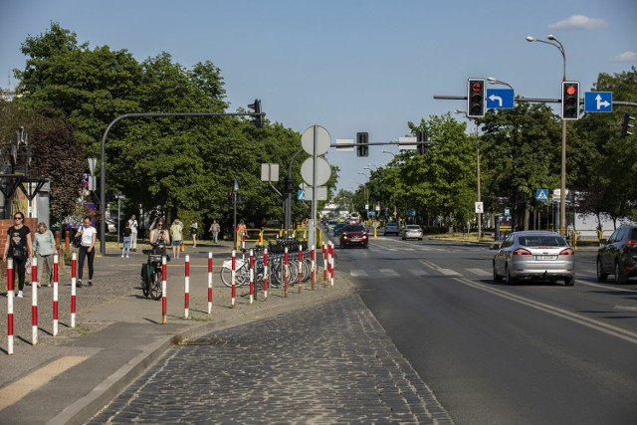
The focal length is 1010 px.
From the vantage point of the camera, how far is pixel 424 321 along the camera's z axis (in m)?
16.4

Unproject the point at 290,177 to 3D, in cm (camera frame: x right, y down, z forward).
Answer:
(-107, -132, 3838)

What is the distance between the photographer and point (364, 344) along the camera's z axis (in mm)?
13211

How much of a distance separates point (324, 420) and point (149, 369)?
3.52 meters

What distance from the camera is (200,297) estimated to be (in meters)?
20.9

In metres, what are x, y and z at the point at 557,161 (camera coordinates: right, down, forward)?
(16.76, -3.55, 71.00)

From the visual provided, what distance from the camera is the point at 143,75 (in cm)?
6044

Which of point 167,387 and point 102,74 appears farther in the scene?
point 102,74

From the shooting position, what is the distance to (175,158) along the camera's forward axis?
55656 mm

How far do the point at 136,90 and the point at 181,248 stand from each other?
11630mm

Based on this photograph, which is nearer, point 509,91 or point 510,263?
point 510,263

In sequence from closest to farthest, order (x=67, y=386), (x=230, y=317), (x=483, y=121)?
(x=67, y=386), (x=230, y=317), (x=483, y=121)

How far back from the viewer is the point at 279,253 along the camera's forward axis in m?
25.2

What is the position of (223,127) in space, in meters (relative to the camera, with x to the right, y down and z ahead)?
(-5.82, -5.18, 62.12)

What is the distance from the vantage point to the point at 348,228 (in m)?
65.8

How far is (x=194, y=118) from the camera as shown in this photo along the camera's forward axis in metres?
59.4

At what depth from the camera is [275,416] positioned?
8211 millimetres

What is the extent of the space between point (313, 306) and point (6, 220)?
855cm

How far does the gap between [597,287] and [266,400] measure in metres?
19.1

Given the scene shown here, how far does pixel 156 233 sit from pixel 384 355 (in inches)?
542

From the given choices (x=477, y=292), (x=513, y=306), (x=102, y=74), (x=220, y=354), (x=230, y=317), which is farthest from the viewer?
(x=102, y=74)

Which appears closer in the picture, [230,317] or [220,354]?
[220,354]

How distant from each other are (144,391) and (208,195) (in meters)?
47.5
